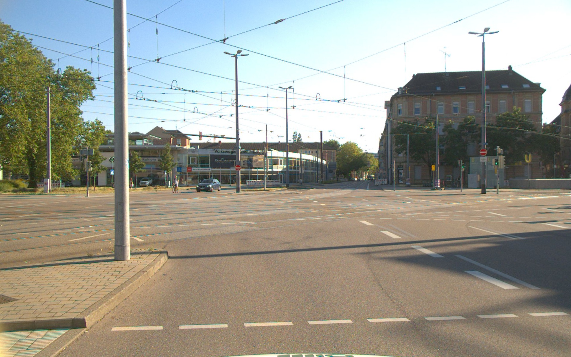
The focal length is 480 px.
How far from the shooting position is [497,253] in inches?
418

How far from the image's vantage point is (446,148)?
79.2 metres

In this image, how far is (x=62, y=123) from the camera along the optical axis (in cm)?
6362

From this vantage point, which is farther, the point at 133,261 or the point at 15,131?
the point at 15,131

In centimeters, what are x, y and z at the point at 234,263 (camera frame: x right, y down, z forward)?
(-103, 155, 893)

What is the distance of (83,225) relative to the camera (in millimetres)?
15912

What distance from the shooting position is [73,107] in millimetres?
68030

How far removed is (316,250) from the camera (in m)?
10.6

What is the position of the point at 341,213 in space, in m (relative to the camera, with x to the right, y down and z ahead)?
(2.18, 1.55, 20.54)

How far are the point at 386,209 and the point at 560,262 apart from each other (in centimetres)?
1297

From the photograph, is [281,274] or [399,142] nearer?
[281,274]

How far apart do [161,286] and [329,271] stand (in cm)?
294

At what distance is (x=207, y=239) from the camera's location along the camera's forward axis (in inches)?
474

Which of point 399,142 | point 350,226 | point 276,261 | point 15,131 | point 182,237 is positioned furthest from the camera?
point 399,142

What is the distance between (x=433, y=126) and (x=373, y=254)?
222 feet

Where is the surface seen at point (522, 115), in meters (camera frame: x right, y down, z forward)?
(35.42, -8.73, 73.20)

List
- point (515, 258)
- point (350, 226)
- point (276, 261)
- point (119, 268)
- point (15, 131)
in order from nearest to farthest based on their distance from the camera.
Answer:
point (119, 268)
point (276, 261)
point (515, 258)
point (350, 226)
point (15, 131)

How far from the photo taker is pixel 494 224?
54.7 ft

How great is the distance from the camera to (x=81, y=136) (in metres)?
68.2

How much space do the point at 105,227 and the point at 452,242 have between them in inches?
411

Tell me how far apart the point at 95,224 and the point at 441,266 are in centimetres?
1175

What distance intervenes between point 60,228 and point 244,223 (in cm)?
578

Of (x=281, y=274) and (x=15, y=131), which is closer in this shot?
(x=281, y=274)
